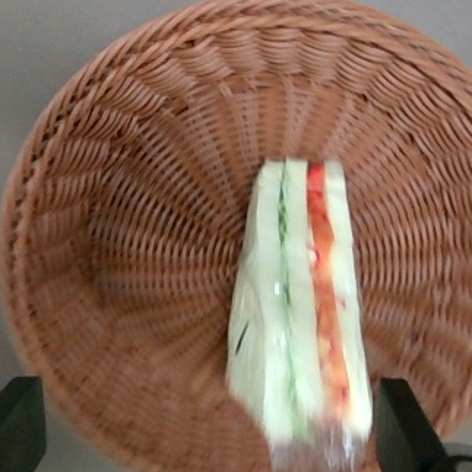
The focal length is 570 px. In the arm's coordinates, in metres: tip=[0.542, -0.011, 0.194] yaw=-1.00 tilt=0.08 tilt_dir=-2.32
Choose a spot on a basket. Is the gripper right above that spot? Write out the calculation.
Basket: at (124, 212)
Spot straight below the gripper: (228, 220)
Offset right in the picture ≈ -0.061 m
Offset up in the picture ≈ 0.006 m
Picture right, in the arm's axes = (cos(yaw), sin(yaw)) = (cos(-1.00), sin(-1.00)) = (0.540, -0.841)
Picture up, in the arm's axes = (-sin(yaw), cos(yaw)) = (0.841, 0.540)
Move = offset right * picture right + offset up * picture up = -0.061 * (0.540, -0.841) + 0.006 * (0.841, 0.540) = (-0.028, 0.055) m
Target = tip + move = (0.542, -0.011) + (-0.028, 0.055) = (0.514, 0.044) m
Length of the move = sqrt((-0.028)^2 + 0.055^2) = 0.062 m
Lined up (within 0.02 m)? 0.062 >= 0.02, so no
